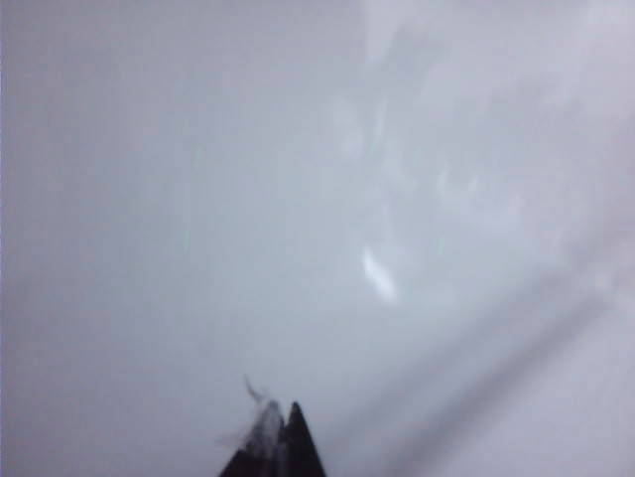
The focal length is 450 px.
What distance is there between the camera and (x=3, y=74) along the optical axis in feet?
1.400

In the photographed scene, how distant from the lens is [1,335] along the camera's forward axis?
396 millimetres
